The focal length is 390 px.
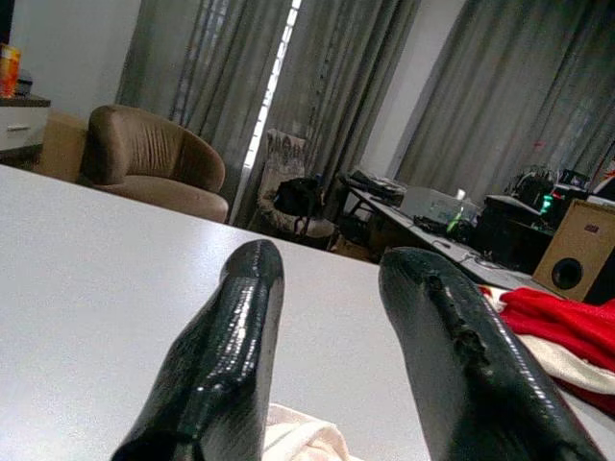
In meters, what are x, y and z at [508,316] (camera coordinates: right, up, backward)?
(0.342, -0.150, -0.669)

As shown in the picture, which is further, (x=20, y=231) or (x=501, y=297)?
(x=501, y=297)

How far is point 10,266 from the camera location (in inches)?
14.65

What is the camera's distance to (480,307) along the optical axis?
6.9 cm

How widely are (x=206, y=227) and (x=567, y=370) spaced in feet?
1.911

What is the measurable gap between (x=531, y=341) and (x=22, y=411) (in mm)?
598

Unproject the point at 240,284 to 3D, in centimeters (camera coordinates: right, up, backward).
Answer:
(-1.3, -1.1, -7.4)

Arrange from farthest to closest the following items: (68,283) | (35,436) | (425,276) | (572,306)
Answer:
(572,306), (68,283), (35,436), (425,276)

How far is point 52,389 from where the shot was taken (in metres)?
0.256

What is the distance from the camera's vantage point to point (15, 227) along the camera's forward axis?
44.9cm

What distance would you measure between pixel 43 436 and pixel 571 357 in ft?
1.935

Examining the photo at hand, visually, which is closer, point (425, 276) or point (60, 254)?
point (425, 276)

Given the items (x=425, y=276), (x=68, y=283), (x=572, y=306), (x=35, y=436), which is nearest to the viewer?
(x=425, y=276)

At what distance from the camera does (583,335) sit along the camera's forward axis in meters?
0.592

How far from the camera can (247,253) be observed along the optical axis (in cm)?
8.9

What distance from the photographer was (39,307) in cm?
33.0

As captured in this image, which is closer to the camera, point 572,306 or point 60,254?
point 60,254

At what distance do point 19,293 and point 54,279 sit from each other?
0.131 feet

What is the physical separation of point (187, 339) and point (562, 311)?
2.368ft

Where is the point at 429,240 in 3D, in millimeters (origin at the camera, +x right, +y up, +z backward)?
(441, -44, -1439)

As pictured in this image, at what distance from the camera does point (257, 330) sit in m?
0.065

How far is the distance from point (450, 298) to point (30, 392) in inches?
11.22

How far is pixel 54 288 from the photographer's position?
14.30 inches
